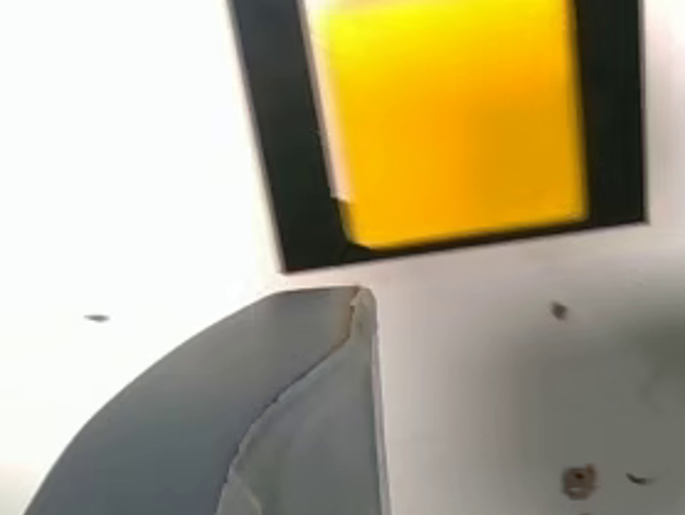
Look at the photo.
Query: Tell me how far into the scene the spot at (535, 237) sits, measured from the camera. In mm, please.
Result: 255 mm
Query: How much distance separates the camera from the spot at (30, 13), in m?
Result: 0.241 m
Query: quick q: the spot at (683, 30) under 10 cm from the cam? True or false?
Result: false
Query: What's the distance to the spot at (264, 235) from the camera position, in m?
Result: 0.257 m
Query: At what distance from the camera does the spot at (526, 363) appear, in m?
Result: 0.267 m
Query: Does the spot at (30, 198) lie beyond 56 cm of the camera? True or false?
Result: false
